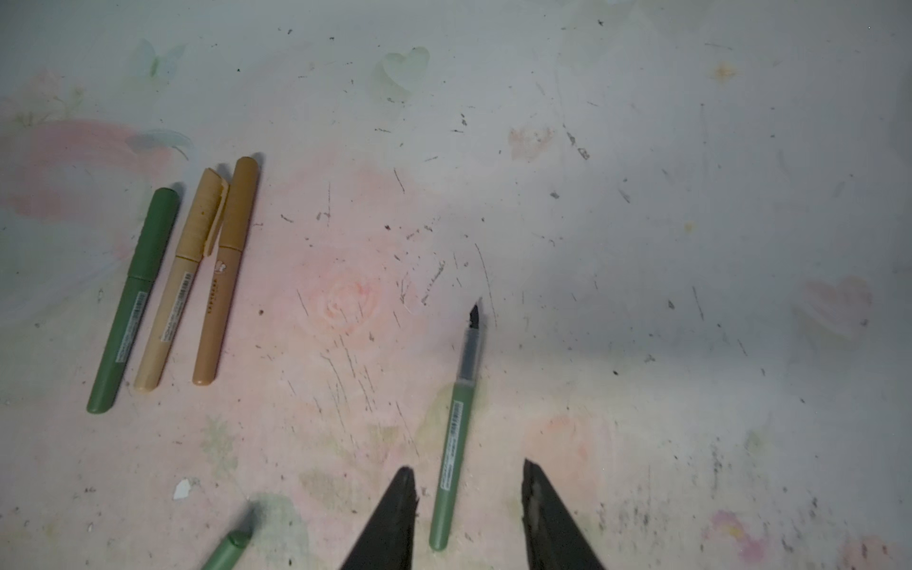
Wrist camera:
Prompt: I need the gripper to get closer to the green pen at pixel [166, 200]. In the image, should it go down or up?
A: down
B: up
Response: B: up

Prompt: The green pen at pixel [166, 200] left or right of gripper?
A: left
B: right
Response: A: left

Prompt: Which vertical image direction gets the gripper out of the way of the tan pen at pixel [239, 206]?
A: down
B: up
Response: A: down

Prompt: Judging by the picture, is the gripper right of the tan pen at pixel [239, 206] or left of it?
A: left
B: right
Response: B: right

